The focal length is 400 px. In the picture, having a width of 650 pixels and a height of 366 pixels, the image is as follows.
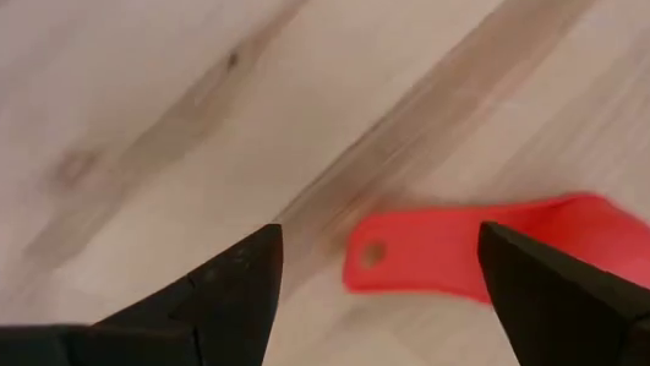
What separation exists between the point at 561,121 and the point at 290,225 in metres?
0.114

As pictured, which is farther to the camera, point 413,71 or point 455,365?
point 455,365

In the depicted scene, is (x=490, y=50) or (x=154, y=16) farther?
(x=490, y=50)

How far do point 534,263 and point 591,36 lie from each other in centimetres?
11.5

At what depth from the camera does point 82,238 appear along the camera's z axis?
13.1 cm

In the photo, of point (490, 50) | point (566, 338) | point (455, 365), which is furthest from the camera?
point (455, 365)

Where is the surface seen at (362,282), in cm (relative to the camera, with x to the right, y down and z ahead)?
(1.5, 3.8, 15.5)

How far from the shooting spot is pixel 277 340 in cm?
15.7

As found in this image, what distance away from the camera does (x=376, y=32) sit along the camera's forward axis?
12.9 centimetres

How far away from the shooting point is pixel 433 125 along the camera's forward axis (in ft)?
0.467

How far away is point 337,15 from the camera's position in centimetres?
12.5

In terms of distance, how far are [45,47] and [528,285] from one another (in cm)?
13.8

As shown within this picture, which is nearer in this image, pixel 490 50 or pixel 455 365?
pixel 490 50

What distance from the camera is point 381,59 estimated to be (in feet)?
0.432

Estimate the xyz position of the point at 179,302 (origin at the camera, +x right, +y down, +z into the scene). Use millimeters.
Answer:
(-23, 19, 64)

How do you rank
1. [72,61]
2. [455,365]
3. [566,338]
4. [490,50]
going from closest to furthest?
[566,338] → [72,61] → [490,50] → [455,365]

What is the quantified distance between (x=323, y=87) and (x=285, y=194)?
0.039 m

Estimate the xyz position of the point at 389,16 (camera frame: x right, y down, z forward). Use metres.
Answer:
(0.021, -0.055, 0.128)

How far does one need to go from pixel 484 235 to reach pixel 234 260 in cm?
6.2

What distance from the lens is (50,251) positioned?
0.130m

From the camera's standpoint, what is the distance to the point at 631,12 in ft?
0.472

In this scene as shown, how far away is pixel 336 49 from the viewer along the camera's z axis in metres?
0.128
